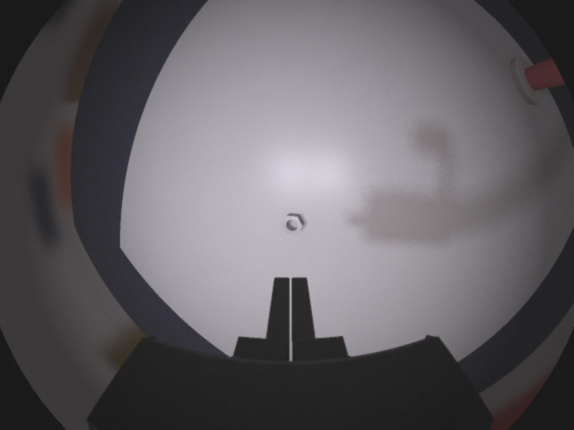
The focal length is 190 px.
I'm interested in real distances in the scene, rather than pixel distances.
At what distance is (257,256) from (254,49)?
0.331m

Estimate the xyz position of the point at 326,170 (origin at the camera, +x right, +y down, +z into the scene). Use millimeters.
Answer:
(50, -57, 237)

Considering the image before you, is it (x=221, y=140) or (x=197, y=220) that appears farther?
(x=197, y=220)

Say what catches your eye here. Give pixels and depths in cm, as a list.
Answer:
- nut (289,227): 26.7 cm

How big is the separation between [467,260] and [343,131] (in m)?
0.282

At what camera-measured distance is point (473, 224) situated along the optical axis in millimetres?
189

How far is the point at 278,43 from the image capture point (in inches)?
7.80

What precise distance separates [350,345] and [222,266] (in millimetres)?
301

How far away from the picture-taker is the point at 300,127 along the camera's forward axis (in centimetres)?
23.0

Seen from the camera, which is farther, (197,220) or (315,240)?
(197,220)

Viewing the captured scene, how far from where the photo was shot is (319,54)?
0.191m

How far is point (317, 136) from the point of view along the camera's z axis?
0.747 feet

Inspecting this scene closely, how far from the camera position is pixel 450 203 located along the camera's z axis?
0.196m

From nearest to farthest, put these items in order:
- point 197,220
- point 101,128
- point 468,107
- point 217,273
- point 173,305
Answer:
point 468,107, point 197,220, point 217,273, point 173,305, point 101,128

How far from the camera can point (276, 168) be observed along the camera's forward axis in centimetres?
25.5

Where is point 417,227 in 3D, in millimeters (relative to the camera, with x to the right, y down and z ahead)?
(179, 18, 221)

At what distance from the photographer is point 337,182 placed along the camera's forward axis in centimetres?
23.7

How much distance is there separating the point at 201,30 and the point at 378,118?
14.03 inches
